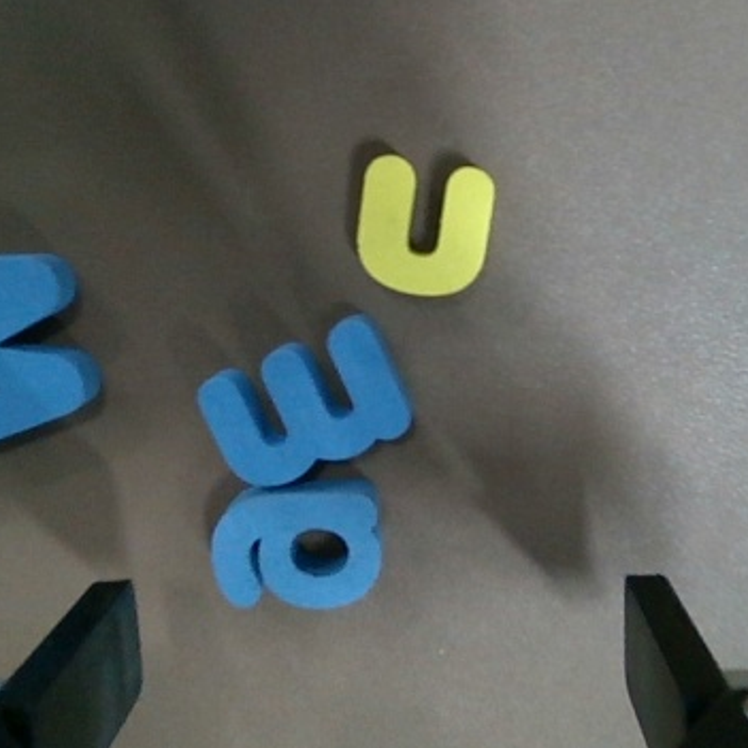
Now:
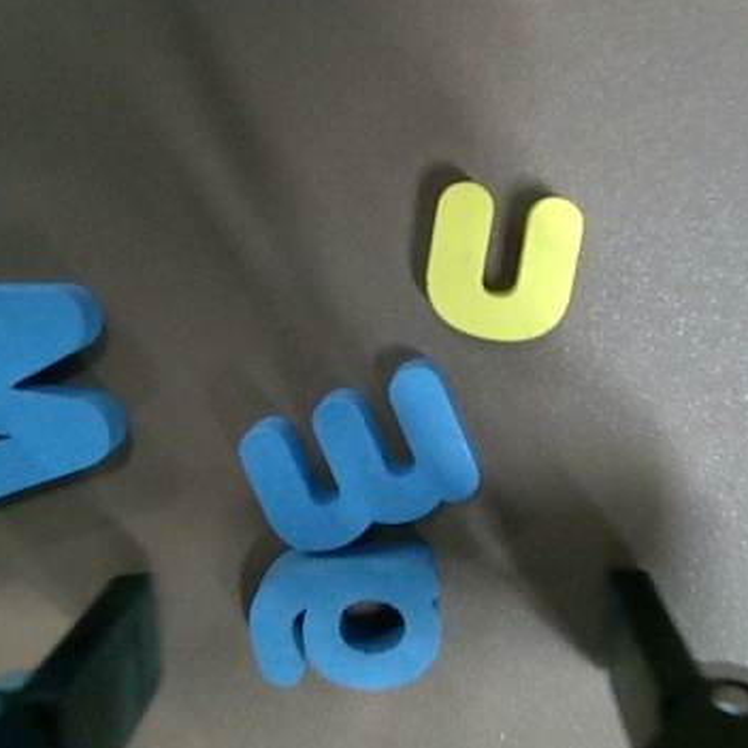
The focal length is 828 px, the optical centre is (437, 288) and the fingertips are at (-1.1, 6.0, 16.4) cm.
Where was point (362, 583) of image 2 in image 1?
[310, 514]
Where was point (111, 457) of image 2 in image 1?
[87, 406]
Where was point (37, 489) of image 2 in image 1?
[22, 436]
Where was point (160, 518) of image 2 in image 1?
[133, 461]
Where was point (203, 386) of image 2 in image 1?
[167, 342]
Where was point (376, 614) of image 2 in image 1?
[323, 542]
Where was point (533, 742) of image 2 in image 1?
[470, 658]
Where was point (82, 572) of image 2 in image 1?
[66, 510]
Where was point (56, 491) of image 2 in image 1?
[39, 438]
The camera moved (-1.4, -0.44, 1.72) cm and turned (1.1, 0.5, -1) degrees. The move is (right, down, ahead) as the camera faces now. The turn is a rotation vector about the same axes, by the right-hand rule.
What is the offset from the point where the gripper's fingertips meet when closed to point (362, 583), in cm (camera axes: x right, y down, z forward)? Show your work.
In image 1: (310, 514)
Lens distortion: small
Corrected for the turn = (310, 514) rotated by (-1.1, -0.5, 1) degrees = (298, 529)
Shift in x = 298 - 362 = -64 px
Pixels from centre = 298 - 437 = -139 px
Depth = (focal length × move right - pixels from centre × move ahead) / shift = (828 × (-1.4) - (-139) × 1.72) / (-64) = (-1159.2 - (-239.08)) / (-64) = -920.12 / (-64) = 14.4 cm
Right of the camera = (x - centre x) × depth / focal length = (362 - 437) × 14.4 / 828 = -1.3 cm
Down from the camera = (y - centre y) × depth / focal length = (583 - 288) × 14.4 / 828 = 5.1 cm
Offset = (right, down, depth) - fingertips = (-1.3, 5.1, 14.4) - (-1.1, 6.0, 16.4) = (-0.2, -0.9, -2.0) cm
Between the fingers? maybe
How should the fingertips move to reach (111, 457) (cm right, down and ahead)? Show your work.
In image 1: (87, 406)
Lens distortion: small
Corrected for the turn = (87, 406) rotated by (-1.1, -0.5, 1) degrees = (75, 417)
Shift in y = 417 - 457 = -40 px
Pixels from centre = 417 - 288 = 129 px
Depth = (focal length × move down - pixels from centre × move ahead) / shift = (828 × (-0.44) - 129 × 1.72) / (-40) = (-364.32 - 221.88) / (-40) = -586.2 / (-40) = 14.7 cm
Right of the camera = (x - centre x) × depth / focal length = (111 - 437) × 14.7 / 828 = -5.8 cm
Down from the camera = (y - centre y) × depth / focal length = (457 - 288) × 14.7 / 828 = 3.0 cm
Offset = (right, down, depth) - fingertips = (-5.8, 3.0, 14.7) - (-1.1, 6.0, 16.4) = (-4.7, -3.0, -1.7) cm
Between the fingers? no
